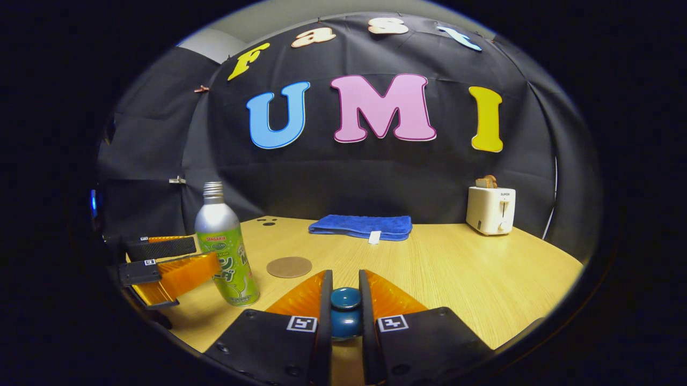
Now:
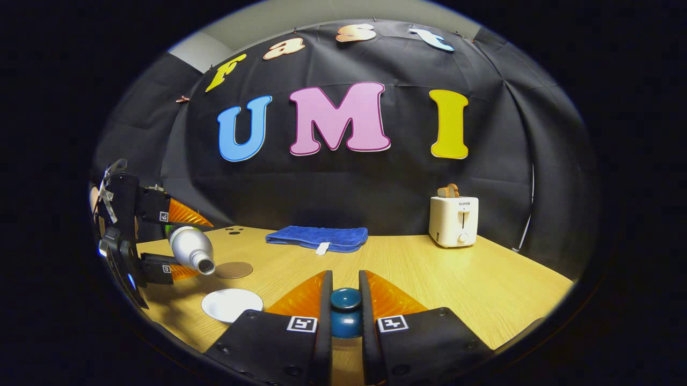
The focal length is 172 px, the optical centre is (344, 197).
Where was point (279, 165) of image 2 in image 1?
[320, 152]
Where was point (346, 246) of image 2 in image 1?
[397, 234]
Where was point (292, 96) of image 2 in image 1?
[333, 83]
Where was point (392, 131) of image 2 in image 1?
[437, 122]
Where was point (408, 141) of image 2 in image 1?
[451, 133]
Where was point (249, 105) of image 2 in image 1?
[284, 91]
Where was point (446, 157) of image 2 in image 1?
[485, 150]
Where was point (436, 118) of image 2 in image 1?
[475, 113]
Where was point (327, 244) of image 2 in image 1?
[378, 233]
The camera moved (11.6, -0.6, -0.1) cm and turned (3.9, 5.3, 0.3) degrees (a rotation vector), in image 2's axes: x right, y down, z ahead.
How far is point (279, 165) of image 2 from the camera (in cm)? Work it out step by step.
Same point in image 1: (320, 152)
Lens distortion: too large to triangulate
Depth ≈ 66.7 cm
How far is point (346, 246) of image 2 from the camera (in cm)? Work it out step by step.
Same point in image 1: (397, 234)
Lens distortion: too large to triangulate
Depth ≈ 52.5 cm
